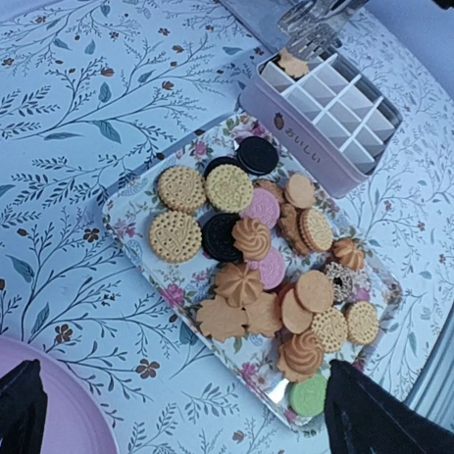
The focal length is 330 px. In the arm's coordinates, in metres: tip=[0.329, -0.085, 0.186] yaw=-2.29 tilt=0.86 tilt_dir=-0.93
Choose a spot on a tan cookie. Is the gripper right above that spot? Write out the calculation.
Tan cookie: at (294, 64)
Going straight down, the gripper lands at: (133, 359)
Offset right in the picture ≈ 0.169 m
Offset up in the picture ≈ 0.321 m
Picture right, in the arm's axes = (cos(yaw), sin(yaw)) = (cos(-2.29), sin(-2.29)) = (-0.659, -0.752)
Picture up, in the arm's axes = (-sin(yaw), cos(yaw)) = (0.752, -0.659)
Move = offset right × picture right + offset up × picture up = 0.169 × (-0.659, -0.752) + 0.321 × (0.752, -0.659) = (0.130, -0.339) m
New position = tip + move = (0.329, -0.085) + (0.130, -0.339) = (0.459, -0.424) m
Distance to move = √(0.130² + (-0.339)²) = 0.363 m
Lined up (within 0.02 m)? 0.363 ≥ 0.02, so no
